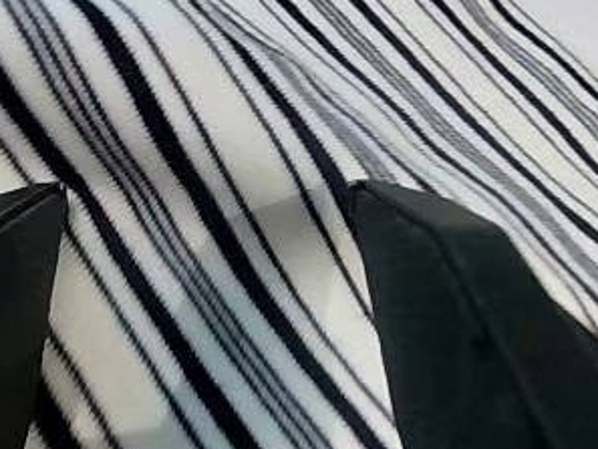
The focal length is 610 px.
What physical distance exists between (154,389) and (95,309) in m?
0.016

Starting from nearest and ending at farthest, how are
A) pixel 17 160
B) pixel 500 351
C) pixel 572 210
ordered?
1. pixel 500 351
2. pixel 17 160
3. pixel 572 210

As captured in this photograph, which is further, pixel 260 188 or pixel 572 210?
pixel 572 210

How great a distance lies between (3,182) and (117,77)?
0.085ft

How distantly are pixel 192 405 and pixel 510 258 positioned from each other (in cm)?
5.7

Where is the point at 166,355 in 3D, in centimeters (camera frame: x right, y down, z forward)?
(-2.2, 2.2, 10.4)

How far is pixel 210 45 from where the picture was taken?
11.3 cm

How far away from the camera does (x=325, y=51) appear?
0.147 m

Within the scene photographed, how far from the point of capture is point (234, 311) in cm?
11.1

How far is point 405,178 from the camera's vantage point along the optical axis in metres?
0.130

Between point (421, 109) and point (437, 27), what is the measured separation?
0.029 m

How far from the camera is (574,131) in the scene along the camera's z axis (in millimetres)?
172

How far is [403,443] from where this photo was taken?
3.41 inches

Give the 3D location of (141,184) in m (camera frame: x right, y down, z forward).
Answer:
(-0.027, -0.007, 0.104)

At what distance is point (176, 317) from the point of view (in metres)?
0.107

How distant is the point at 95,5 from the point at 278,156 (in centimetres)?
4.4

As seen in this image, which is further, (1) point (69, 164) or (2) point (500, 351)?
(1) point (69, 164)

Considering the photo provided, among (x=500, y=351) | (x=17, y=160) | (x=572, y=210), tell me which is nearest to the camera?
(x=500, y=351)

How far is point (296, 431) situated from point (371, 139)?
0.194 feet

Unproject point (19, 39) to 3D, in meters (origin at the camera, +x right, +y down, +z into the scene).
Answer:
(-0.045, -0.030, 0.092)

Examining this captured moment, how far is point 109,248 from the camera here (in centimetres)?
10.2

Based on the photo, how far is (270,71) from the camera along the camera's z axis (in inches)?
4.69

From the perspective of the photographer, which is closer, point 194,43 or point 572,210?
point 194,43
